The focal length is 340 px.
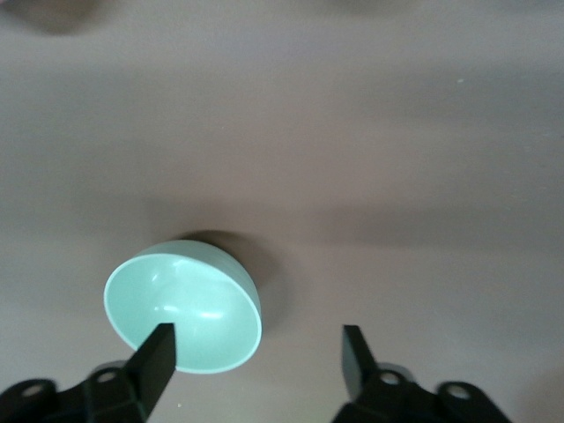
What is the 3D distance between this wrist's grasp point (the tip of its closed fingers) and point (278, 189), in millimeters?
137

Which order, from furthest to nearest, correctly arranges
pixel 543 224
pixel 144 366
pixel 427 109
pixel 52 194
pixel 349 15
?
pixel 52 194, pixel 543 224, pixel 427 109, pixel 349 15, pixel 144 366

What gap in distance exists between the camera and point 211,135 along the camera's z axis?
261 mm

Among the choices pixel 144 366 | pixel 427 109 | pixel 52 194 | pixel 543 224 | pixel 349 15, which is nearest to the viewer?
pixel 144 366

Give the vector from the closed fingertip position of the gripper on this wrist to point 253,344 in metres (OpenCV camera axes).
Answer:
(-0.016, 0.053, 0.130)

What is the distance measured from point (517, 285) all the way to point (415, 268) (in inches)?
3.51

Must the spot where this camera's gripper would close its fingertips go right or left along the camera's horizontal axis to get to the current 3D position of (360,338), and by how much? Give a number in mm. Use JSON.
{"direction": "right", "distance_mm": 42}

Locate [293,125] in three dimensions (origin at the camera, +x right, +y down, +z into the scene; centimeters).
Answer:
(0.7, -6.4, 24.9)

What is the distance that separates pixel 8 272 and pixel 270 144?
1.061 feet

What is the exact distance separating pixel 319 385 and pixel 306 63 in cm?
34.2

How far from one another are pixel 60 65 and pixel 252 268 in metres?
0.221

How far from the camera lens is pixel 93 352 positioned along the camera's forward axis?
1.349 ft

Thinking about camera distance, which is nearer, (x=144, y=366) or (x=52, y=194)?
(x=144, y=366)

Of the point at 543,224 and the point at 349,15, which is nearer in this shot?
the point at 349,15

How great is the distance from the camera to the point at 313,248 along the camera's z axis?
11.81 inches

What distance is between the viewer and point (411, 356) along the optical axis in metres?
0.351

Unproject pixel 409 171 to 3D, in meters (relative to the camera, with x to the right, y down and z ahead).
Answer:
(0.094, -0.031, 0.256)

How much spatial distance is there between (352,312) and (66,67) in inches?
12.42

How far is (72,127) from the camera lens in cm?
27.1

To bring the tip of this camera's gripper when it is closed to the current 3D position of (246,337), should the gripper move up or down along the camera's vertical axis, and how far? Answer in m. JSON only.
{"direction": "down", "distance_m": 0.053}

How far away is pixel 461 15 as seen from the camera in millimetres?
205

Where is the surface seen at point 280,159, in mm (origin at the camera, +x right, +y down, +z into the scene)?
(-3, -41, 263)

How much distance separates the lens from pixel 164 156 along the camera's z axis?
0.274 meters

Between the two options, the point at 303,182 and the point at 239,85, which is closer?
the point at 239,85

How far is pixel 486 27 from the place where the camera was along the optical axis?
8.13 inches

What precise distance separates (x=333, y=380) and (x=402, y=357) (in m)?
0.083

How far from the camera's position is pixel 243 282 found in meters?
0.273
